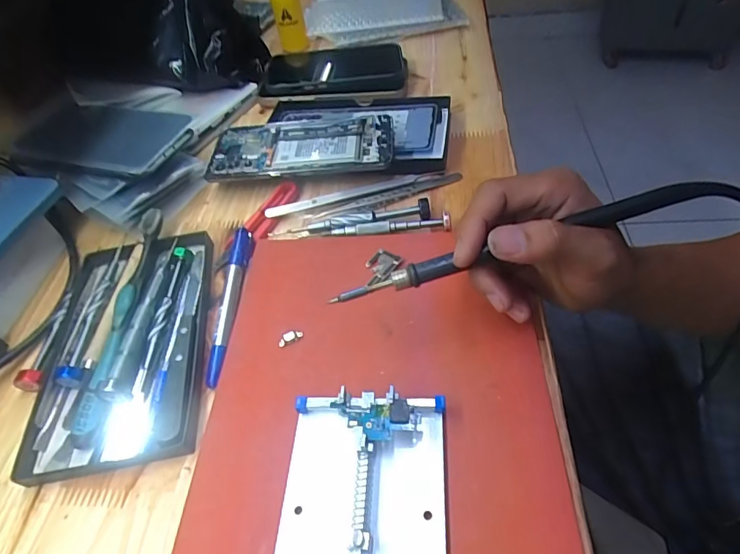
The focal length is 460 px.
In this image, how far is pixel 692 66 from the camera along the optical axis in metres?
1.367

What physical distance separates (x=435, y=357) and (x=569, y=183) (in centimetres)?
12.5

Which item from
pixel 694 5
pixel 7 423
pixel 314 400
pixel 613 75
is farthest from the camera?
pixel 613 75

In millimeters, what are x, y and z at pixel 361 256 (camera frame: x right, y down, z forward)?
(-6, -15, 341)

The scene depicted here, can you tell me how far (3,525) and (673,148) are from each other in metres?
1.814

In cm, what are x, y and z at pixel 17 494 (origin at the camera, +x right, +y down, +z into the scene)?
(-19.7, 12.2, 26.3)

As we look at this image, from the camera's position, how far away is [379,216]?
361mm

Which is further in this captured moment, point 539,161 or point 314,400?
point 539,161

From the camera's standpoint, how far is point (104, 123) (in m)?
0.416

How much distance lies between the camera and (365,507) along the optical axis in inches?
8.96

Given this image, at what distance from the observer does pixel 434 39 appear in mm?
525

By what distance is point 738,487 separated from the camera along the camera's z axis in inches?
13.92

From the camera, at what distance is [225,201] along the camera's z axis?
1.341 ft

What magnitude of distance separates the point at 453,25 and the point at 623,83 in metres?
1.187

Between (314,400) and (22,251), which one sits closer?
(314,400)

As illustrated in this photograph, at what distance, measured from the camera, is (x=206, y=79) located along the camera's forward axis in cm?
47.4

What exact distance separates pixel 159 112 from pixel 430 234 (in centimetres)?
26.5

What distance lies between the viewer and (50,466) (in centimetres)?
26.9

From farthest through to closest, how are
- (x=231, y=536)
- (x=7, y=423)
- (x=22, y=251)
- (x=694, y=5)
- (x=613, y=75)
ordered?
(x=613, y=75), (x=694, y=5), (x=22, y=251), (x=7, y=423), (x=231, y=536)

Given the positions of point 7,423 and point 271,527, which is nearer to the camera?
point 271,527

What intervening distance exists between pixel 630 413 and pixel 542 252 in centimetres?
29.2

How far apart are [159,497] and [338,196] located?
241mm

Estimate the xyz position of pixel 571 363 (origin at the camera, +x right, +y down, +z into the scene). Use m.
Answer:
(0.203, 0.087, 0.464)
